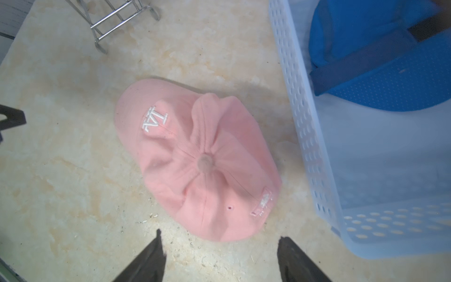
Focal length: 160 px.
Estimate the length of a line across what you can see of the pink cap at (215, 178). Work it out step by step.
True span ~ 24.1 cm
Edge pixels: (159, 79), (248, 237)
Span in pixels = sqrt((248 - 159)**2 + (237 - 79)**2) = 181 px
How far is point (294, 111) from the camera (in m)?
0.213
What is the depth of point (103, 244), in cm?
26.2
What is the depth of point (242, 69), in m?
0.251
